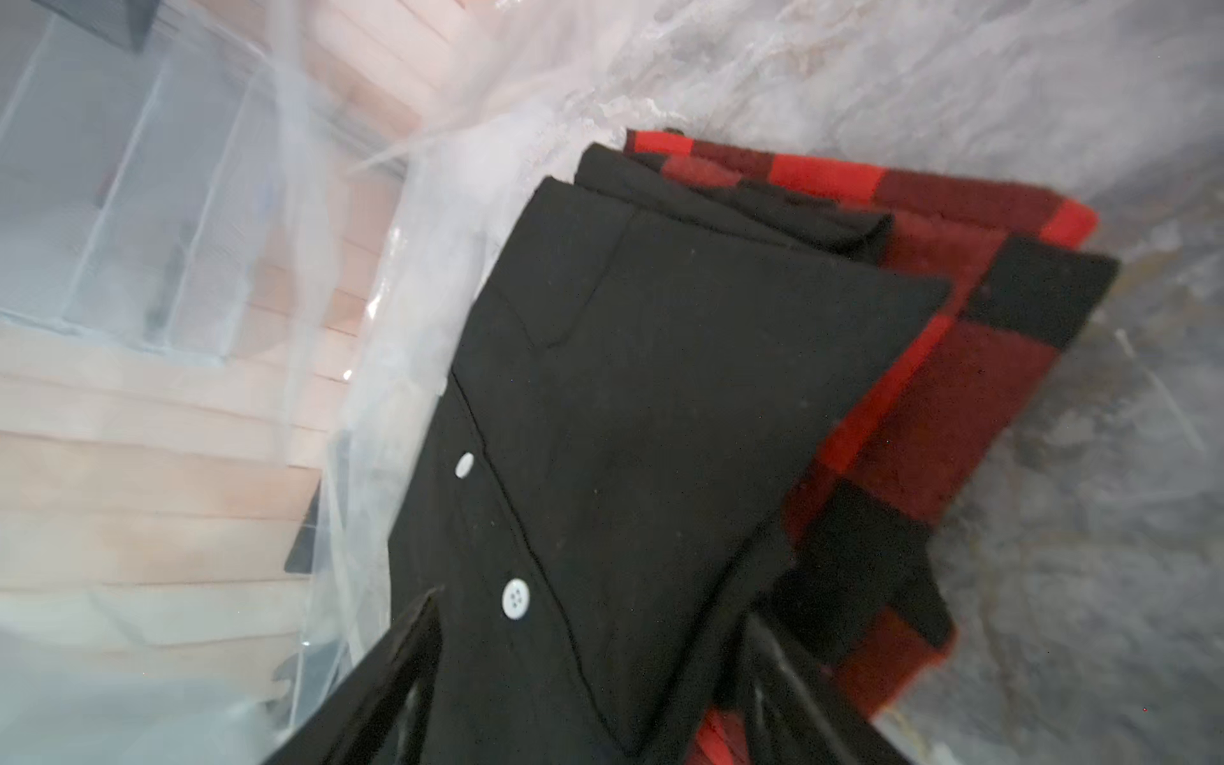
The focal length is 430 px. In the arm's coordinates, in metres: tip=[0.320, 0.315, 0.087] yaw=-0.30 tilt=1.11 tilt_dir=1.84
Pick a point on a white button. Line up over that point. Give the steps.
White button: pixel (516, 596)
Where the gripper would land: (746, 606)
Offset right in the picture ≈ -0.070 m
Offset up in the picture ≈ 0.002 m
Picture right, in the arm's axes = (cos(yaw), sin(yaw)) = (cos(-0.30), sin(-0.30)) = (0.955, -0.296)
Picture up, in the arm's axes = (-sin(yaw), cos(yaw)) = (0.296, 0.955)
Move = offset right × picture right + offset up × picture up = -0.070 × (0.955, -0.296) + 0.002 × (0.296, 0.955) = (-0.066, 0.023) m
Target = tip + move = (0.320, 0.315) + (-0.066, 0.023) = (0.254, 0.338) m
Length of the move = √((-0.066)² + 0.023²) = 0.070 m
Lined up before moving (within 0.02 m)? 0.070 ≥ 0.02, so no
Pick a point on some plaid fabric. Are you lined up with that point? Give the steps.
Plaid fabric: pixel (992, 234)
Where the gripper would land: (746, 606)
Offset right in the picture ≈ 0.083 m
Offset up in the picture ≈ 0.074 m
Picture right, in the arm's axes = (cos(yaw), sin(yaw)) = (cos(-0.30), sin(-0.30)) = (0.955, -0.296)
Picture up, in the arm's axes = (-sin(yaw), cos(yaw)) = (0.296, 0.955)
Move = offset right × picture right + offset up × picture up = 0.083 × (0.955, -0.296) + 0.074 × (0.296, 0.955) = (0.101, 0.046) m
Target = tip + move = (0.320, 0.315) + (0.101, 0.046) = (0.421, 0.361) m
Length of the move = √(0.101² + 0.046²) = 0.111 m
Lined up (within 0.02 m)? 0.111 ≥ 0.02, so no
